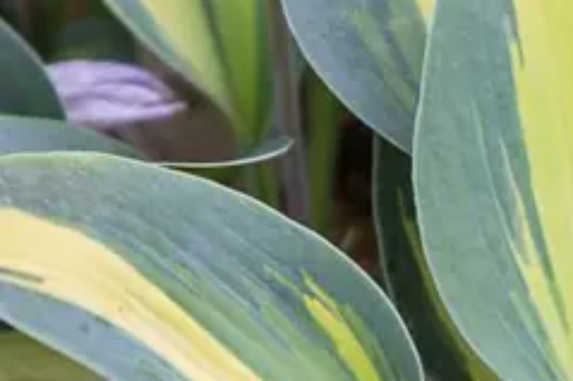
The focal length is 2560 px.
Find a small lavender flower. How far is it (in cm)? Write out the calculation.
Position in the image: (113, 94)
Edge pixels: (53, 82), (185, 106)
Size in the image = sqrt((185 - 53)^2 + (106 - 82)^2) = 134 px
Real size ≈ 3.0 cm
Depth = focal length * real size / size in the image = 2560 * 3.0 / 134 = 57.3 cm
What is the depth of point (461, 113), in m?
0.484
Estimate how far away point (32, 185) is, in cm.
46.2
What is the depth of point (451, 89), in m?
0.484
